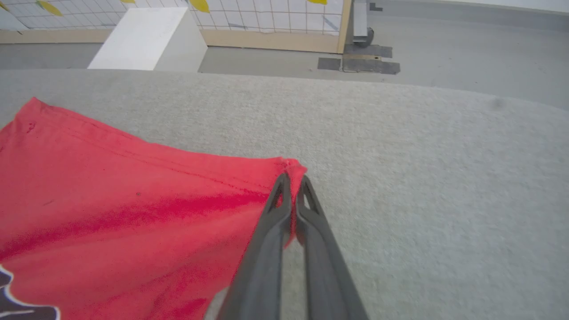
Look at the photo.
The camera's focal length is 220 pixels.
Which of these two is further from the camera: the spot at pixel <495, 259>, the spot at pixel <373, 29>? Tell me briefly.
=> Farther: the spot at pixel <373, 29>
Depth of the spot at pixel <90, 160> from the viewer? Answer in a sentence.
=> That's 18.4cm.
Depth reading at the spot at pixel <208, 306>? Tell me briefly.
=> Roughly 13.1cm from the viewpoint.
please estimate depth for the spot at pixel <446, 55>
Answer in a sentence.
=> It's about 67.9cm away.
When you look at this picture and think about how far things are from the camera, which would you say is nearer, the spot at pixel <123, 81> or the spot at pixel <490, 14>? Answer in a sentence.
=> The closer one is the spot at pixel <123, 81>.
